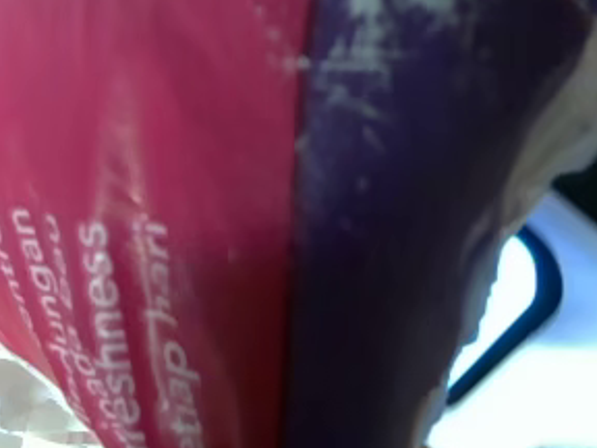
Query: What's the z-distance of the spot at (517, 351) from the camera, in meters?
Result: 0.165
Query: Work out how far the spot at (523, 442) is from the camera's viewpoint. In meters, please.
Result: 0.172
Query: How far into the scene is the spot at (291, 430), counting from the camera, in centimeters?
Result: 6.1
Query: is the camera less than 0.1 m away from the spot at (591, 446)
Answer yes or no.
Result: No
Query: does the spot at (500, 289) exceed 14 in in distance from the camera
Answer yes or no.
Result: No
